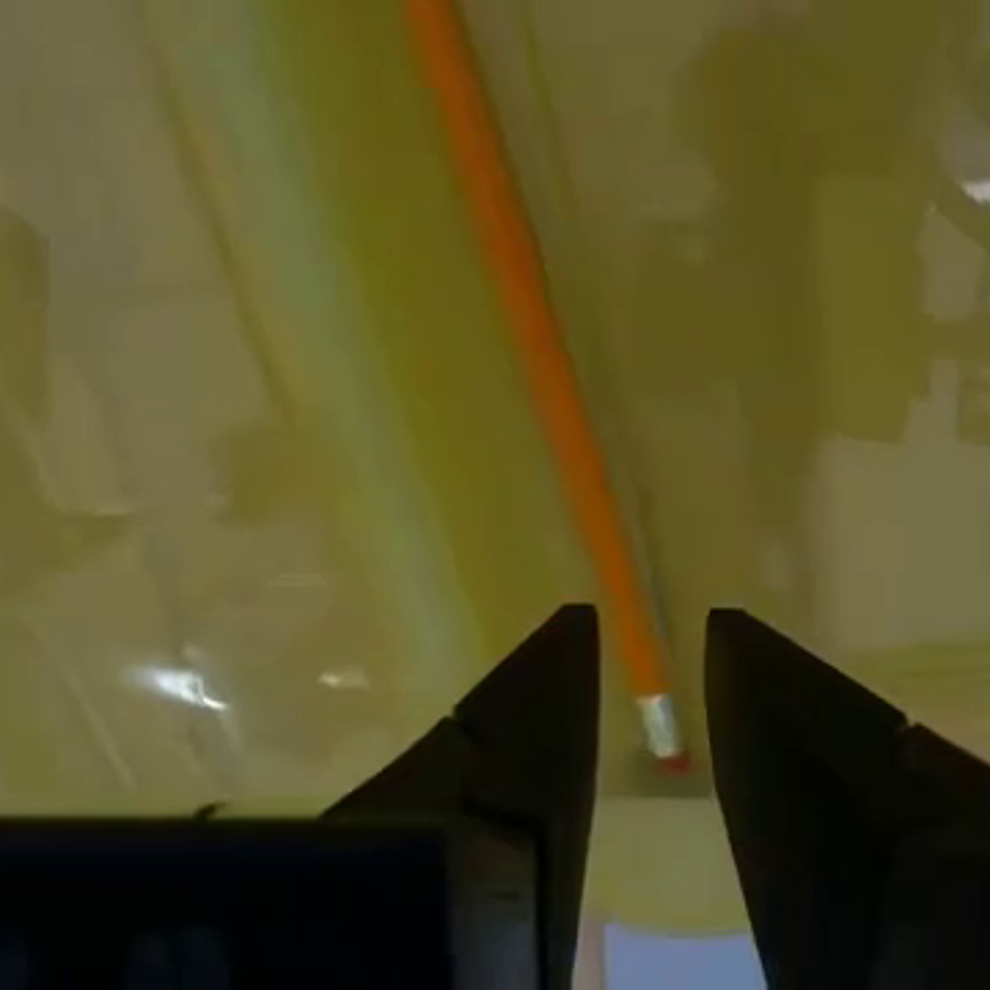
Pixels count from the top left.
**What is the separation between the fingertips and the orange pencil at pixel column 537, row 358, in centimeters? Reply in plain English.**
Around 6.7 cm to the orange pencil at pixel column 537, row 358.

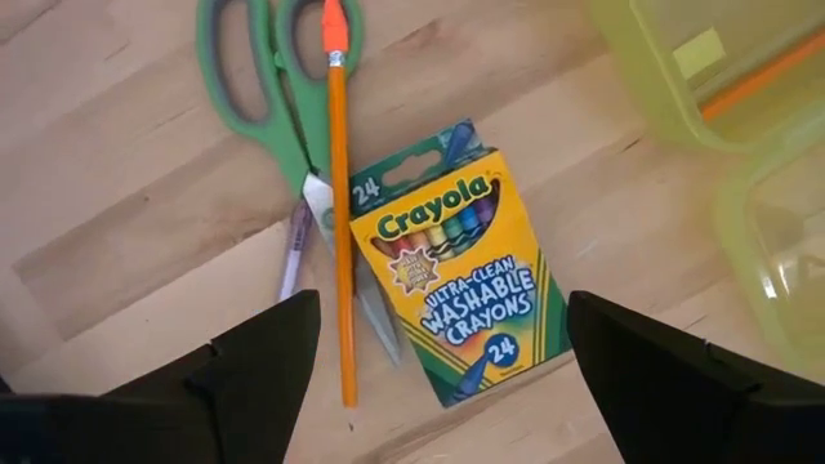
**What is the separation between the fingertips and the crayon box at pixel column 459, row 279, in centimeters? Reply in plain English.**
Around 8.1 cm to the crayon box at pixel column 459, row 279.

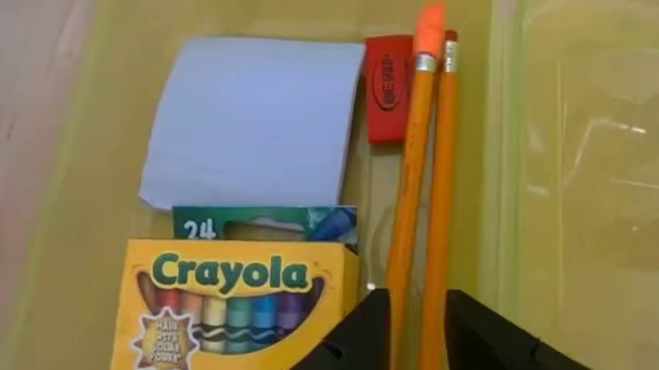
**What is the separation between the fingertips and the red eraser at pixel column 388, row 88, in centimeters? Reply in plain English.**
Around 9.1 cm to the red eraser at pixel column 388, row 88.

